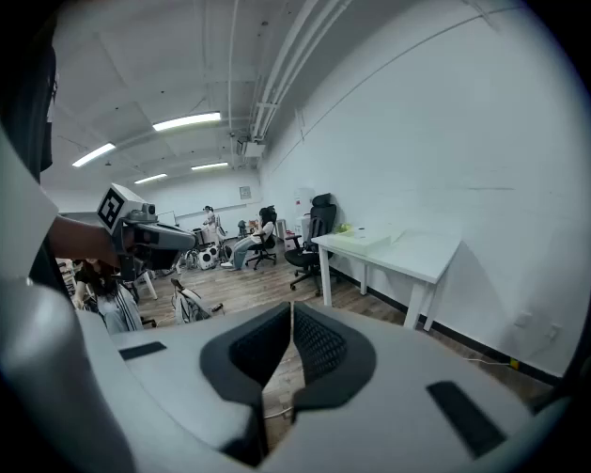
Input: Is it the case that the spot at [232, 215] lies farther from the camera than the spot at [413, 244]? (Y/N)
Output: Y
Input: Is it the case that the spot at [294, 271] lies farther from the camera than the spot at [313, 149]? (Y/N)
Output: Y
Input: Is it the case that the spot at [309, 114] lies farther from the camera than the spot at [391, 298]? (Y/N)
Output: Y
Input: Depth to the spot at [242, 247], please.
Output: 2.46 metres
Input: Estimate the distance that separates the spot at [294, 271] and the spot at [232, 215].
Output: 4.08 metres
